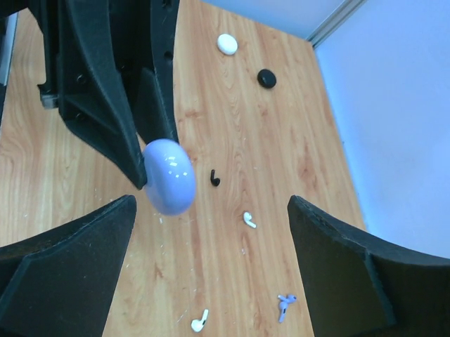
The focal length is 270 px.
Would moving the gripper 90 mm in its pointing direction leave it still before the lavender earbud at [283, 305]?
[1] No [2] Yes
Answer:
[1]
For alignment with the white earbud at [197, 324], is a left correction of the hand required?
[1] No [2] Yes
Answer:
[2]
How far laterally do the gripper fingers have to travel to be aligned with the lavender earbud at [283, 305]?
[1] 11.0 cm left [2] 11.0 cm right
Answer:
[2]
